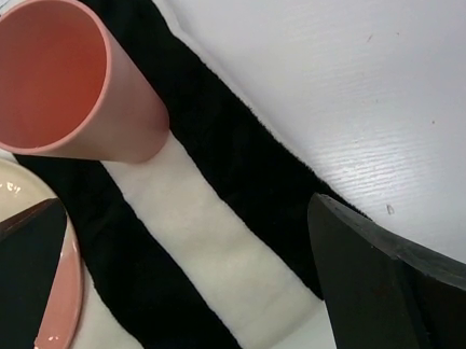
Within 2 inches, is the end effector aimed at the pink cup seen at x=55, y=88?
Nope
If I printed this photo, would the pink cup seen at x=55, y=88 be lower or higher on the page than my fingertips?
Higher
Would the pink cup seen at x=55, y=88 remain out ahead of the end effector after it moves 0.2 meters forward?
Nope
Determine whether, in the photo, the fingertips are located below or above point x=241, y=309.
Above
